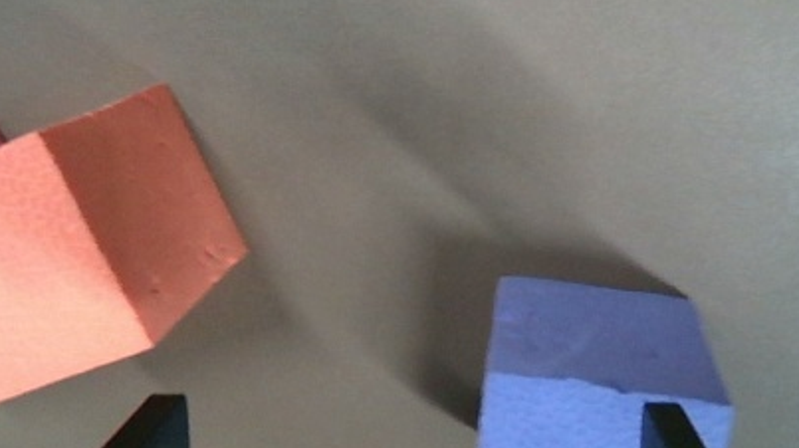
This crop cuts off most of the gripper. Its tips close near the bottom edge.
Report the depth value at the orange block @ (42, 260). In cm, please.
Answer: 18.5
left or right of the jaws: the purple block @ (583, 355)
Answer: right
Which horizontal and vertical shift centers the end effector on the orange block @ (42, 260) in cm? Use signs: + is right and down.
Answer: (-9.2, -3.4)
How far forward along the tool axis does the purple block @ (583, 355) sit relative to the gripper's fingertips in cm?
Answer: 3.1
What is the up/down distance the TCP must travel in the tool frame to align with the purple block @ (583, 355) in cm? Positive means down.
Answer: -0.8
